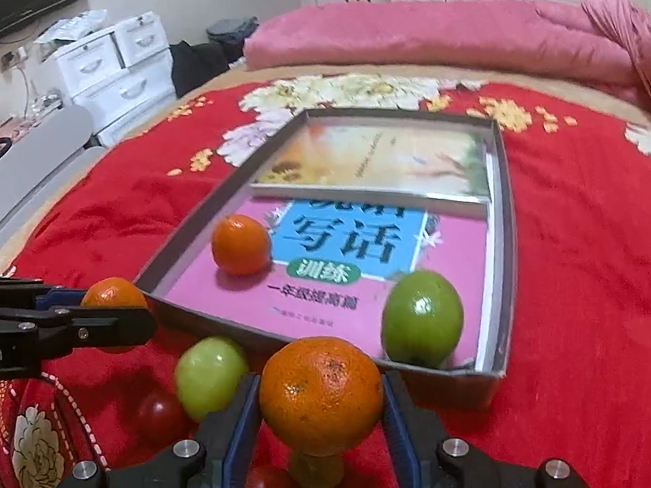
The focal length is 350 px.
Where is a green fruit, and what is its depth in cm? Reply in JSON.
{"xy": [423, 309], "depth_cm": 15.0}
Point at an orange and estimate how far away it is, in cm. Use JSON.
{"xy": [321, 391], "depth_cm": 9.6}
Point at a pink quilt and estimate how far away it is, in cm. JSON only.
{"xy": [505, 33], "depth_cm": 48.6}
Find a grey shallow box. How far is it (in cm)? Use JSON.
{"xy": [464, 386], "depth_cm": 14.0}
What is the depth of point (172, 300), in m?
0.23
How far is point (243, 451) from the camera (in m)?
0.09
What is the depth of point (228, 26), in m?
1.72
